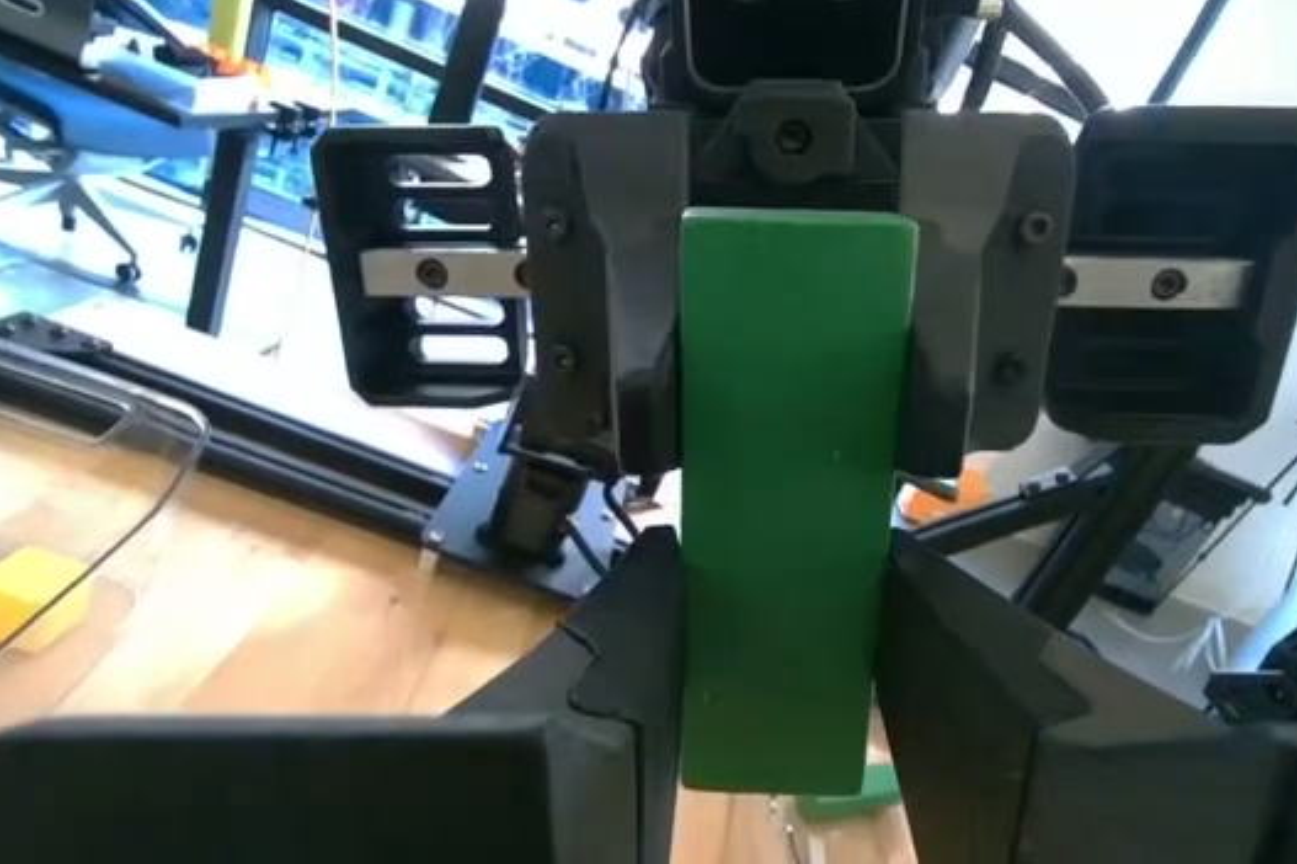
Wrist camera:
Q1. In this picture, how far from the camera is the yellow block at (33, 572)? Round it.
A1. roughly 37 centimeters

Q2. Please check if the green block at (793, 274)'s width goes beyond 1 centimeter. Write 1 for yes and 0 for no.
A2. 1

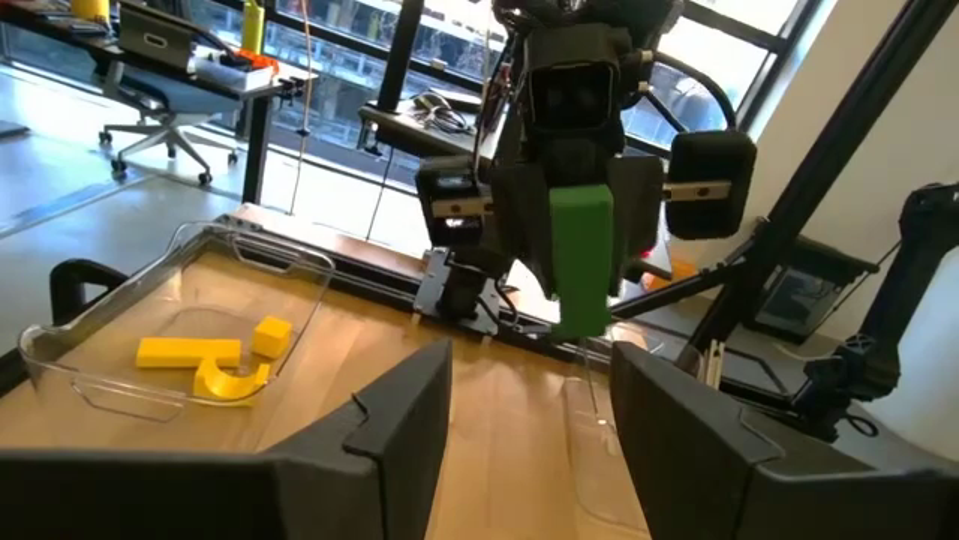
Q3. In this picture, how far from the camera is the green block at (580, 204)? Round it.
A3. roughly 22 centimeters

